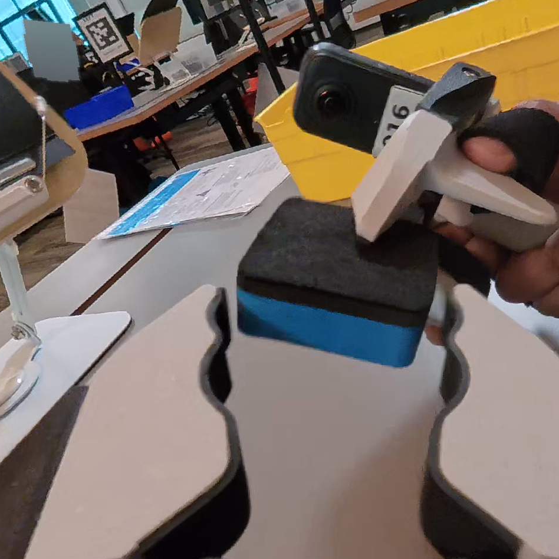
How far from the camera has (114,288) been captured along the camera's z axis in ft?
1.82

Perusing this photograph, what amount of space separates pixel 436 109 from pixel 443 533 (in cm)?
13.7

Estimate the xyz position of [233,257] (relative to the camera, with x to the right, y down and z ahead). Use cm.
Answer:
(-4.4, -1.8, 49.2)

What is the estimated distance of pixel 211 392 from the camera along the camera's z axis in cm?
9.0

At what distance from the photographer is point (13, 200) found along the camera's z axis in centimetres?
36.3

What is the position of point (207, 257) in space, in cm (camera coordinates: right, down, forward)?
(-7.2, -1.9, 51.7)

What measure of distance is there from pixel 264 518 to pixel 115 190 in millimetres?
2698

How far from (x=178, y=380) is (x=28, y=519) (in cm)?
3.2

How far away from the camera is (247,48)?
308.4 centimetres

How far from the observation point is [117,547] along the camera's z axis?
2.50 inches

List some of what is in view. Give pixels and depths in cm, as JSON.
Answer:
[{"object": "yellow bin", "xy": [532, 38], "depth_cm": 34.0}]

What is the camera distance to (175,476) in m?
0.07

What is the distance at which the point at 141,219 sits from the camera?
0.73 meters

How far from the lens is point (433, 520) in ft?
0.23
